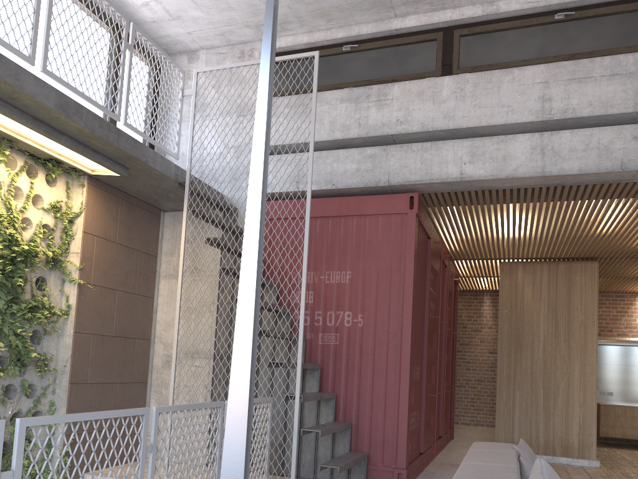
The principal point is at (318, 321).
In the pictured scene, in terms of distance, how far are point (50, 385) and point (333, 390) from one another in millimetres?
2840

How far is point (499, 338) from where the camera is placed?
354 inches

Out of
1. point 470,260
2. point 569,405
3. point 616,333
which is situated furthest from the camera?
point 616,333

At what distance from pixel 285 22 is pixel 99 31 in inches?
79.5

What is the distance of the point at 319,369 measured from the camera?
5861mm

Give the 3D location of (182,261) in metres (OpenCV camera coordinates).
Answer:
(-1.35, -0.59, 5.39)

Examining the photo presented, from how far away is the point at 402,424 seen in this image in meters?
5.62

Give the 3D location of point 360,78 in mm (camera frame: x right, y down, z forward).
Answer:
(465, -2734, 6137)

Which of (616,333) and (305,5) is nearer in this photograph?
(305,5)

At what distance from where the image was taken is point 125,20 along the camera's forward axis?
15.6 ft

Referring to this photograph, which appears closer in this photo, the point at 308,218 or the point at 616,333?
the point at 308,218

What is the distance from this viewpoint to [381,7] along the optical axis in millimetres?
5792

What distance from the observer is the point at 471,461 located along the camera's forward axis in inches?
128

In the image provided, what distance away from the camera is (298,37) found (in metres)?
6.33

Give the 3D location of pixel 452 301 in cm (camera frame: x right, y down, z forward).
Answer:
(208, -32, 849)

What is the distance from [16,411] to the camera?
16.3ft

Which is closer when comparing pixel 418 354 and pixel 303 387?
pixel 303 387

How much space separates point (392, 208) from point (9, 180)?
3.68m

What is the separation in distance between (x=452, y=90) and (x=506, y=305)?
4.31m

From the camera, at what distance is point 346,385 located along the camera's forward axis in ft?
19.3

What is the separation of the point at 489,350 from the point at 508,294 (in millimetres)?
4077

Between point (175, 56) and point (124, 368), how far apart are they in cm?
397

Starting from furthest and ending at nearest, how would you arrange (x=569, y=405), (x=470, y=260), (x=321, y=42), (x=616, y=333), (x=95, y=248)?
(x=616, y=333) > (x=470, y=260) > (x=569, y=405) > (x=321, y=42) > (x=95, y=248)
